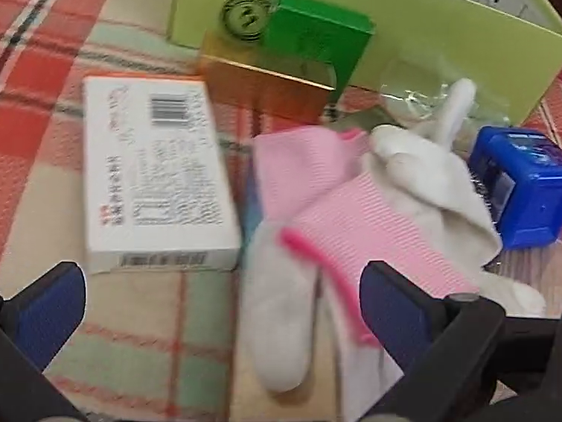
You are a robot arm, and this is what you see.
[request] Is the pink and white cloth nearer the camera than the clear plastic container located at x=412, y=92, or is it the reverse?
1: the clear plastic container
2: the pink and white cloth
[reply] 2
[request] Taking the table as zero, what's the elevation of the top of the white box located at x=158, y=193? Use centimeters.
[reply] 1.8 centimeters
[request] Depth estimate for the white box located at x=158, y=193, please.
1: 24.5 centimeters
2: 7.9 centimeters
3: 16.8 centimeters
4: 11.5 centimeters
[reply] 1
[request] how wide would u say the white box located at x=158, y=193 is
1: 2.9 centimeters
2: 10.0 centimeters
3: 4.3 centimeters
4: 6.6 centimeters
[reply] 4
